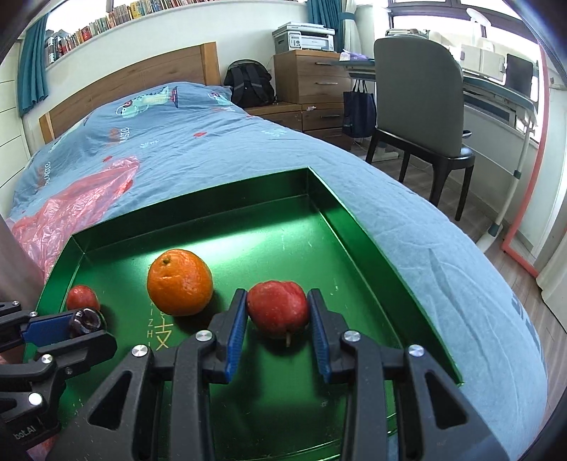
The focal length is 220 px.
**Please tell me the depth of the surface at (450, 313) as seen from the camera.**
about 105mm

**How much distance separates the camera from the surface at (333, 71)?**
about 1208mm

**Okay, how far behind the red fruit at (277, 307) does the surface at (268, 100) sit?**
about 1251mm

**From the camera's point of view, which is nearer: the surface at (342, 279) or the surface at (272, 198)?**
the surface at (342, 279)

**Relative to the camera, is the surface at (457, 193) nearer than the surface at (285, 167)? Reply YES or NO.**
NO

